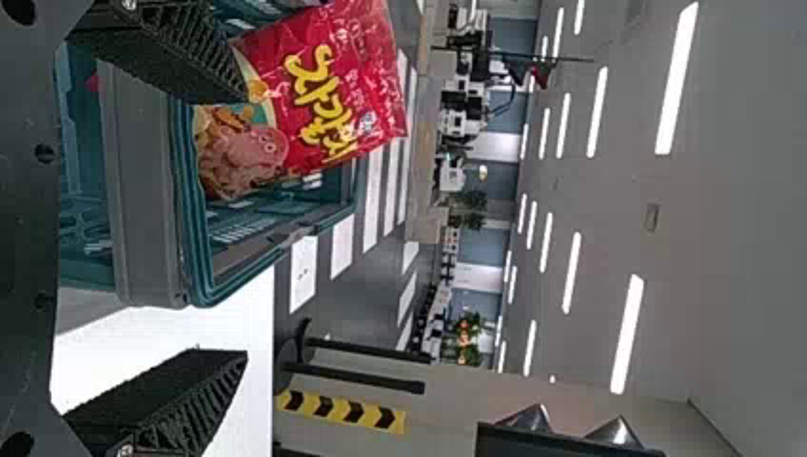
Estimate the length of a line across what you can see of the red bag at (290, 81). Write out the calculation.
Physical size ≈ 14.1 cm
Edges: (273, 26), (318, 167)
Apparent size = √((318 − 273)² + (167 − 26)²) = 148 px
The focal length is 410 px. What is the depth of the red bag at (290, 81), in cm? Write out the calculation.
Depth = focal length × physical size / apparent size = 410 × 14.1 / 148 = 39.1 cm
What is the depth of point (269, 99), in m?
0.347
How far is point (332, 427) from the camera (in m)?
2.508
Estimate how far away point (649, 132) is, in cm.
407.4
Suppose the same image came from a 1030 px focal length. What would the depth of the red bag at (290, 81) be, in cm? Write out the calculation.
Depth = focal length × physical size / apparent size = 1030 × 14.1 / 148 = 98.1 cm
